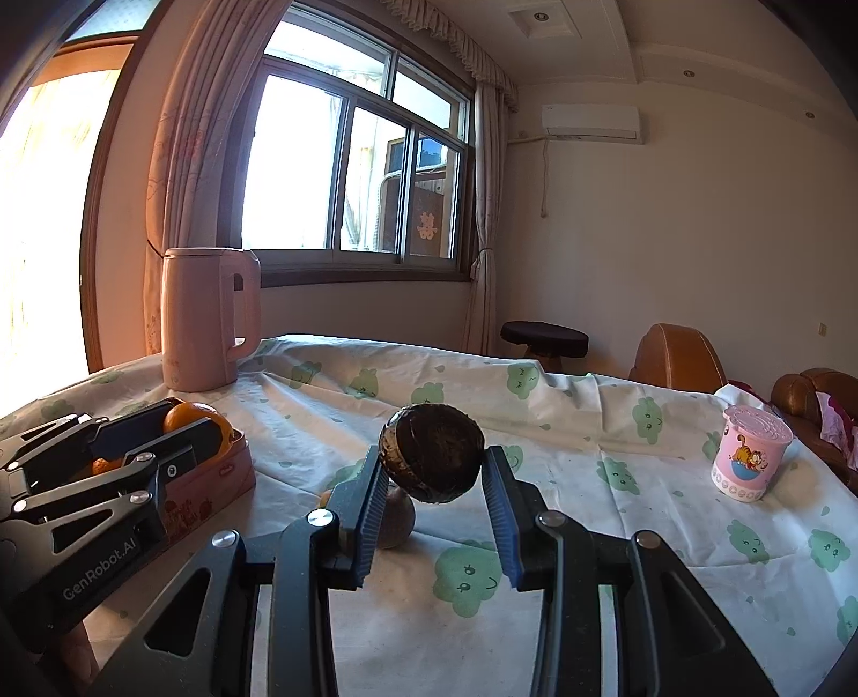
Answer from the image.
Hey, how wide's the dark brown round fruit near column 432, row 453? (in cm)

3.7 cm

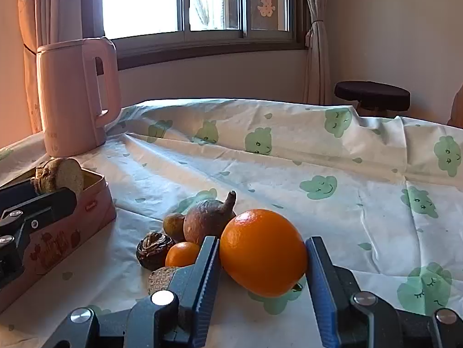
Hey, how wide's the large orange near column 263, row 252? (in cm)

3.7 cm

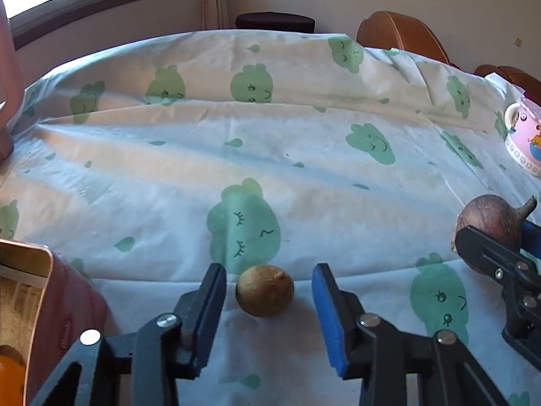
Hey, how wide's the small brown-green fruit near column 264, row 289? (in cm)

2.6 cm

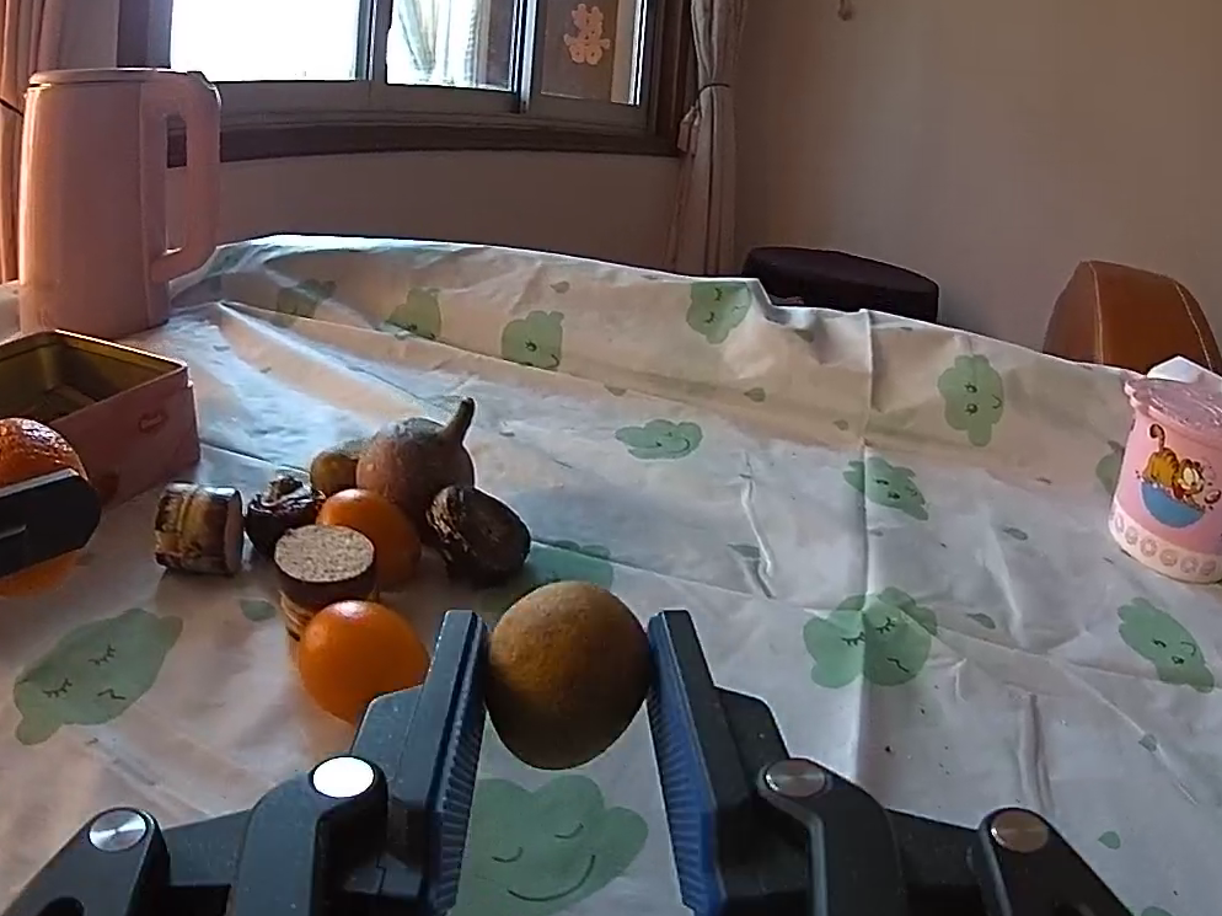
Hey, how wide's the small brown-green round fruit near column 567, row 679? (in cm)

2.7 cm

